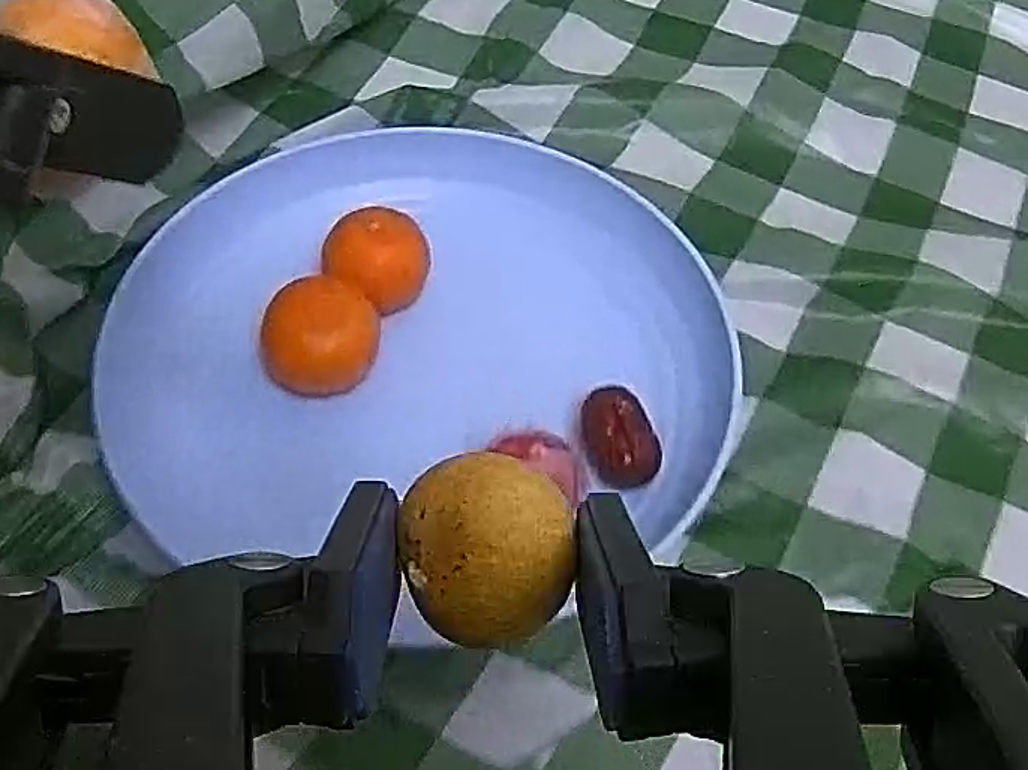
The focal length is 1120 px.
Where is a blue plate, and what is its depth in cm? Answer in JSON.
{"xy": [561, 286], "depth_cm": 38.3}
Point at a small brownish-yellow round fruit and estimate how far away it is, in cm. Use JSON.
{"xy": [486, 523], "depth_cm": 12.7}
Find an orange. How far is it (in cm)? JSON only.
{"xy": [319, 334], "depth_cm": 34.2}
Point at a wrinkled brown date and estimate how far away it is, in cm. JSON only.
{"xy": [619, 436], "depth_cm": 32.9}
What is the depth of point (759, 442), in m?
0.347
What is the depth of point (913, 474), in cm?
33.9
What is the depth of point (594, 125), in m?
0.444
